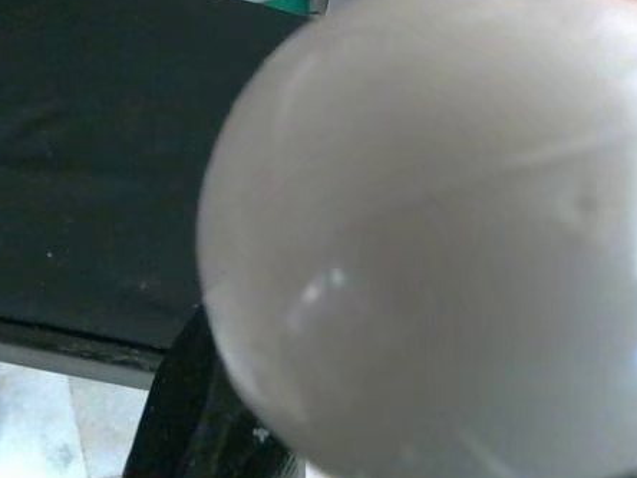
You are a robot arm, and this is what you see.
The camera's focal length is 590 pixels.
the depth at pixel column 554, row 264?
=> Looks like 6.8 cm.
Next: pixel column 20, row 468 or pixel column 55, row 151, which is closer to the camera?
=> The closer one is pixel column 55, row 151.
From the camera's point of view, is pixel column 148, row 175 more than 20 cm away?
=> yes
Which is farther from the spot the photo was taken from, pixel column 231, row 431 or pixel column 27, row 194?
=> Pixel column 27, row 194 is the farther one.
Camera-to-pixel column 564, row 257 range?
=> Somewhere near 6.8 cm.
